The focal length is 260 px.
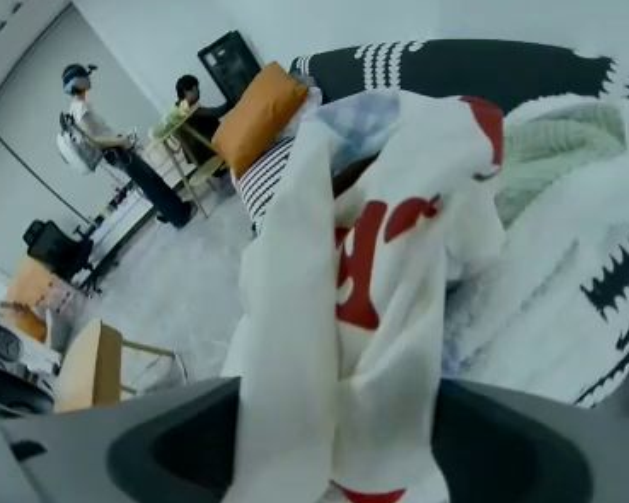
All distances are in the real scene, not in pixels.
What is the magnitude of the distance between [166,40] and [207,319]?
2.592 meters

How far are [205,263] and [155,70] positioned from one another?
6.922 feet

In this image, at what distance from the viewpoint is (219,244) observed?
1652 mm

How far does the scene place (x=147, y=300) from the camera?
1774 millimetres

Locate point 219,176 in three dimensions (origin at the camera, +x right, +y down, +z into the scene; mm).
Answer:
(-938, -733, 2407)

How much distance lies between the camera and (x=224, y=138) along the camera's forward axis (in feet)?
3.874

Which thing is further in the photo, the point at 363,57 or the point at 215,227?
the point at 215,227

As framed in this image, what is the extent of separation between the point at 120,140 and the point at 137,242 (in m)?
1.476

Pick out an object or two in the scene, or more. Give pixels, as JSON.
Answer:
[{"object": "cloth", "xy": [350, 317]}]

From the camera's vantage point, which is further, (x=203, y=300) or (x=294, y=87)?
(x=203, y=300)

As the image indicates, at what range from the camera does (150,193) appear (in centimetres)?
189.0

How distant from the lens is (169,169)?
8.508 feet

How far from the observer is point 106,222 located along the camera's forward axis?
9.254 ft

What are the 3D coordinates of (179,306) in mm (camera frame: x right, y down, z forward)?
(-845, 337, 1503)

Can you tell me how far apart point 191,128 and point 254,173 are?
3.428ft

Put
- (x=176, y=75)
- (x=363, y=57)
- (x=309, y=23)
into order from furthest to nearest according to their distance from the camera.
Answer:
(x=176, y=75) → (x=309, y=23) → (x=363, y=57)

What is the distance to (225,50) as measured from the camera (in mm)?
1693

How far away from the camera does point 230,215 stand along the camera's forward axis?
1.796 metres
